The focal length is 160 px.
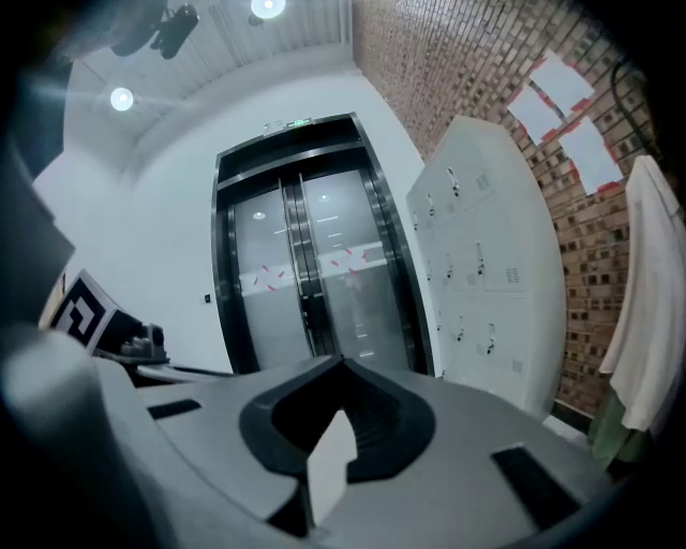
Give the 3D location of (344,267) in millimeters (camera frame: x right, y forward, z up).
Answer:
(7, 1499, 54)

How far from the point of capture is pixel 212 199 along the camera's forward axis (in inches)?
56.71

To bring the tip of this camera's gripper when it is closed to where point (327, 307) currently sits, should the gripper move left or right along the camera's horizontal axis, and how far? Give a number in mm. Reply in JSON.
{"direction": "left", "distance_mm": 145}

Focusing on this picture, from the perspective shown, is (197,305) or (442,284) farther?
(197,305)

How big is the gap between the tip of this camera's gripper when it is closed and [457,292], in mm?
1128

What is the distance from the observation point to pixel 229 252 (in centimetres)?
155.4

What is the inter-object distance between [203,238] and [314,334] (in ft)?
5.29

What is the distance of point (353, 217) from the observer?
1539 millimetres

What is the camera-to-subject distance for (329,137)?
1.59m

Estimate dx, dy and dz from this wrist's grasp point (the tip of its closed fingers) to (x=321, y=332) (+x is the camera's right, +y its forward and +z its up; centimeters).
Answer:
(-20.4, 133.0, -49.8)

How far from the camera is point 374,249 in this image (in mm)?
1511

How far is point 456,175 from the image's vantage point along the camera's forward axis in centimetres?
69.6

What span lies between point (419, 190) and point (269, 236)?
143.7 cm

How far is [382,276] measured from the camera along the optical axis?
4.884 feet

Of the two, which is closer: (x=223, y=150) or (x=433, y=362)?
(x=433, y=362)

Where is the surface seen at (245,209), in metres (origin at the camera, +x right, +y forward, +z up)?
(-1.108, 1.603, 0.723)

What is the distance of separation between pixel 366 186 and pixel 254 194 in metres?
1.25

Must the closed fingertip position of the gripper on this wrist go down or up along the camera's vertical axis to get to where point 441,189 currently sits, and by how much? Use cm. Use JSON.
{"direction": "up", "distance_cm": 57.5}

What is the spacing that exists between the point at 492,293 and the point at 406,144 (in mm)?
1828

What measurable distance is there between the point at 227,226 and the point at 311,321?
142.0cm

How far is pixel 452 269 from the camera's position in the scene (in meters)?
0.95

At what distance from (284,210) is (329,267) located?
771 mm

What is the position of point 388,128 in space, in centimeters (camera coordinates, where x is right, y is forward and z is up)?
(54.9, 155.7, 178.6)

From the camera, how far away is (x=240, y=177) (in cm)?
146.1

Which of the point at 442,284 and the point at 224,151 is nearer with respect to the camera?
the point at 442,284
